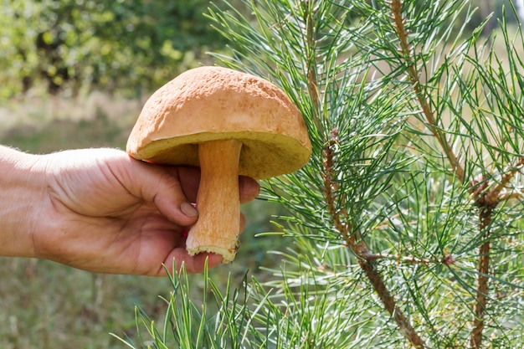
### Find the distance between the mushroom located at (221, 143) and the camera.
25.3 in

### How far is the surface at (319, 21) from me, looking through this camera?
26.7 in

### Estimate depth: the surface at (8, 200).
31.8 in

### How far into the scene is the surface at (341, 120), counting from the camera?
24.8 in

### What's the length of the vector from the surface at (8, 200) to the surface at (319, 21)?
13.9 in

